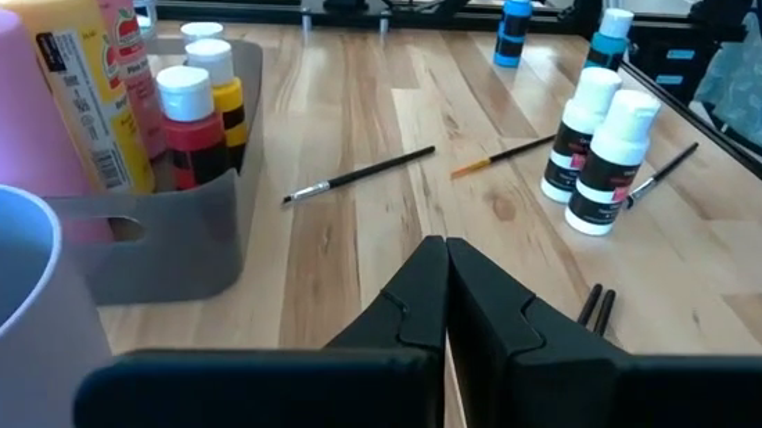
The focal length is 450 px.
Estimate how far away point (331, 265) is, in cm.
27.9
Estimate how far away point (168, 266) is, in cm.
22.9
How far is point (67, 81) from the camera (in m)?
0.235
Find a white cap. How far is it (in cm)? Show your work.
Location: (184, 85)
Endpoints: (180, 65), (190, 121)
Size in the image = √((190 - 180)² + (121 - 65)²) = 57 px
Real size ≈ 3.2 cm
Distance from the camera = focal length · real size / size in the image = 450 · 3.2 / 57 = 25.3 cm
